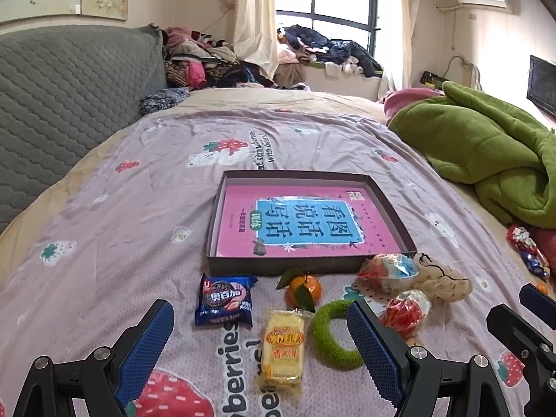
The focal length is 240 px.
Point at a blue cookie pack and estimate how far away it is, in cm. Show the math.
Position in the image: (223, 297)
Opposite edges: (199, 300), (251, 301)
Size in the image = sqrt((251 - 199)^2 + (301 - 300)^2) = 52 px
Actual size: about 5.8 cm
Depth = focal length * actual size / size in the image = 240 * 5.8 / 52 = 26.8 cm
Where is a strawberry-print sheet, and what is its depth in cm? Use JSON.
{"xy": [125, 244], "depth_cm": 33.3}
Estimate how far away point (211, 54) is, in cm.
151.3
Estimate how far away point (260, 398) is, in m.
0.188
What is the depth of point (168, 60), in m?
1.372
